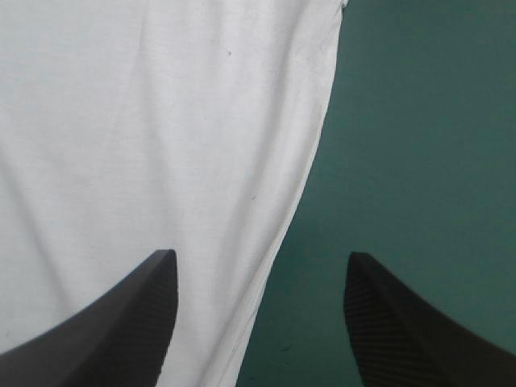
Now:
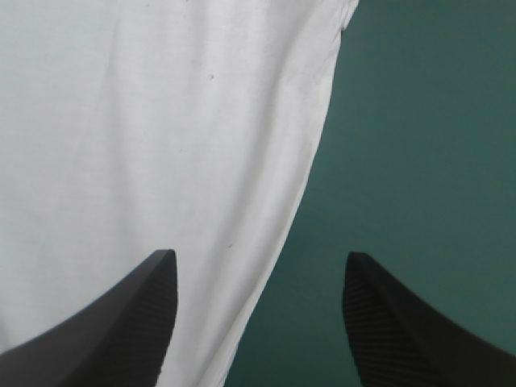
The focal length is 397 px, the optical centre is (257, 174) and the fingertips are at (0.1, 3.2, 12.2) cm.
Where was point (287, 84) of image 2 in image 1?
[296, 54]
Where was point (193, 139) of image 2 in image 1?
[215, 108]
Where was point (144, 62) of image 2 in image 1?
[170, 43]
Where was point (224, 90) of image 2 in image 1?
[241, 64]
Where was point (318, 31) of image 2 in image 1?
[321, 7]
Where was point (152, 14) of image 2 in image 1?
[175, 2]
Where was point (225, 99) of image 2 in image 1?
[242, 72]
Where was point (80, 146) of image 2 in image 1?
[117, 118]
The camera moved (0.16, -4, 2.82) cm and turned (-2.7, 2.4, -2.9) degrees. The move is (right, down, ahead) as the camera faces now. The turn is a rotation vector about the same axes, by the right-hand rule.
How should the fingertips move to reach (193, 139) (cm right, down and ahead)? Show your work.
Match in image 1: (215, 108)
Lens distortion: small
Corrected for the turn = (215, 108) rotated by (2.7, -2.4, 2.9) degrees = (202, 86)
Shift in y = 86 - 139 = -53 px
Pixels from centre = 86 - 174 = -88 px
Depth = (focal length · move down - pixels from centre · move ahead) / shift = (397 · (-4) - (-88) · 2.82) / (-53) = (-1588 - (-248.16)) / (-53) = -1339.84 / (-53) = 25.3 cm
Right of the camera = (x - centre x) · depth / focal length = (193 - 257) · 25.3 / 397 = -4.1 cm
Down from the camera = (y - centre y) · depth / focal length = (139 - 174) · 25.3 / 397 = -2.2 cm
From the fingertips = (right, down, depth) - fingertips = (-4.1, -2.2, 25.3) - (0.1, 3.2, 12.2) = (-4.2, -5.4, 13.1) cm
Between the fingers? no
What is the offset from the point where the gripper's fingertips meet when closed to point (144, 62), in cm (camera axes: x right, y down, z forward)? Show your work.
Match in image 1: (170, 43)
Lens distortion: small
Corrected for the turn = (170, 43) rotated by (2.7, -2.4, 2.9) degrees = (158, 16)
Shift in y = 16 - 62 = -46 px
Pixels from centre = 16 - 174 = -158 px
Depth = (focal length · move down - pixels from centre · move ahead) / shift = (397 · (-4) - (-158) · 2.82) / (-46) = (-1588 - (-445.56)) / (-46) = -1142.44 / (-46) = 24.8 cm
Right of the camera = (x - centre x) · depth / focal length = (144 - 257) · 24.8 / 397 = -7.1 cm
Down from the camera = (y - centre y) · depth / focal length = (62 - 174) · 24.8 / 397 = -7.0 cm
From the fingertips = (right, down, depth) - fingertips = (-7.1, -7.0, 24.8) - (0.1, 3.2, 12.2) = (-7.2, -10.2, 12.6) cm
Between the fingers? no
